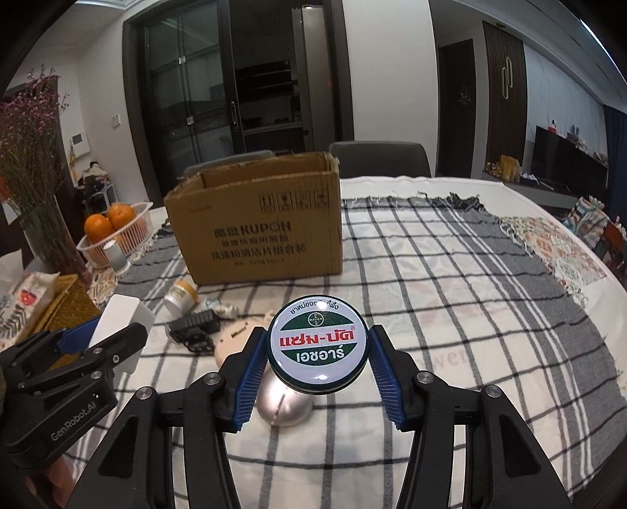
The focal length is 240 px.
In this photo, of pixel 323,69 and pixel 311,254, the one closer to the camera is pixel 311,254.
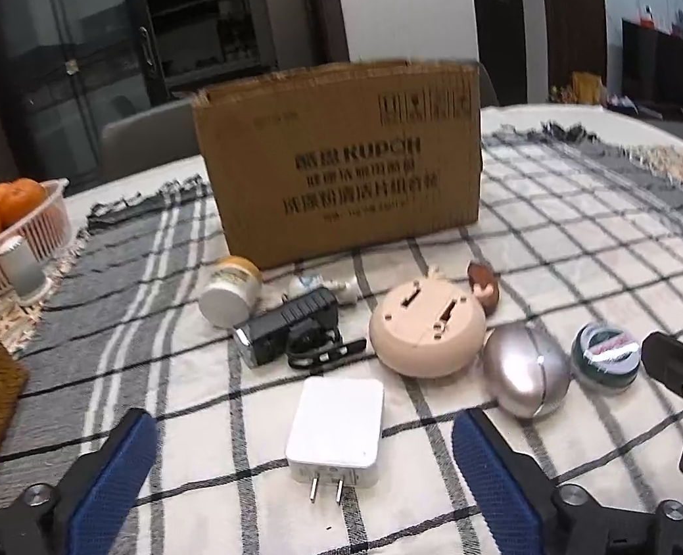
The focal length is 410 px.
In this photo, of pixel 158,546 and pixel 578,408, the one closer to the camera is pixel 158,546.
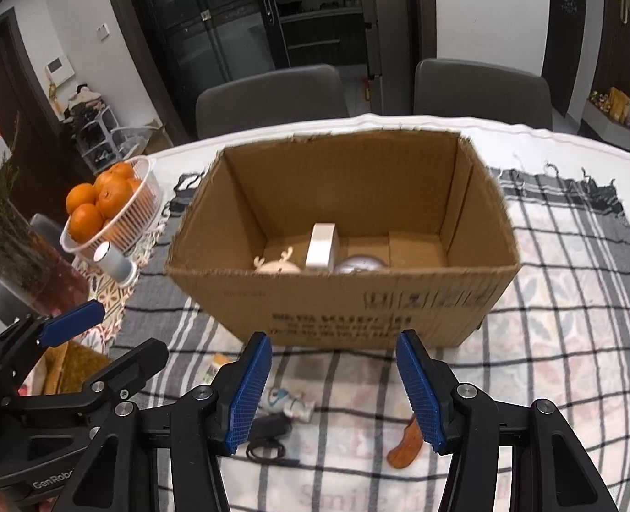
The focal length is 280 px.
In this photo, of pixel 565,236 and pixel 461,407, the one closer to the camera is pixel 461,407.
